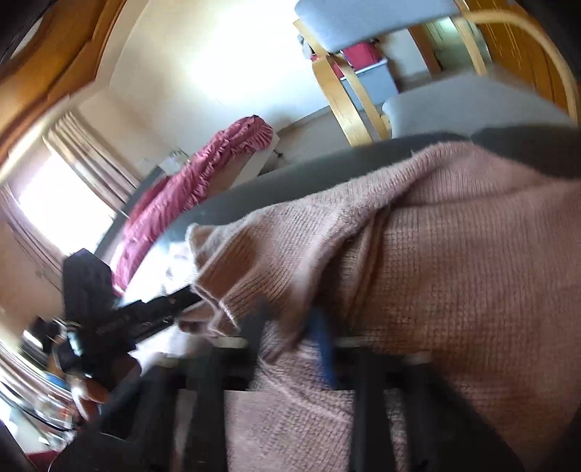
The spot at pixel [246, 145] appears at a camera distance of 158 centimeters.
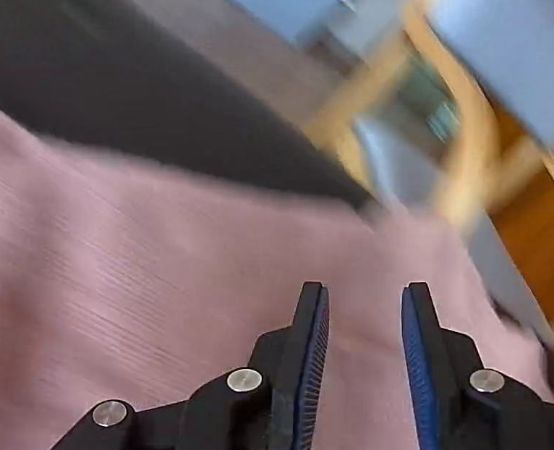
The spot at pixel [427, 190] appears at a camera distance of 73 centimeters.
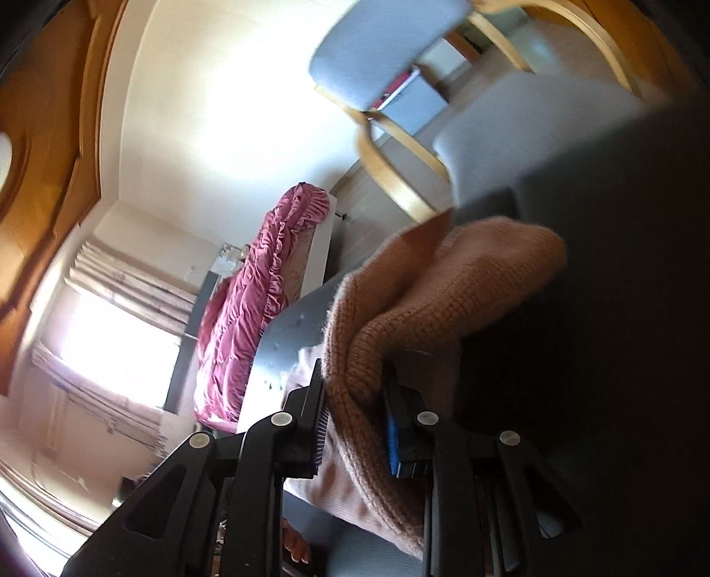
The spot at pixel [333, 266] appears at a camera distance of 196 centimeters.
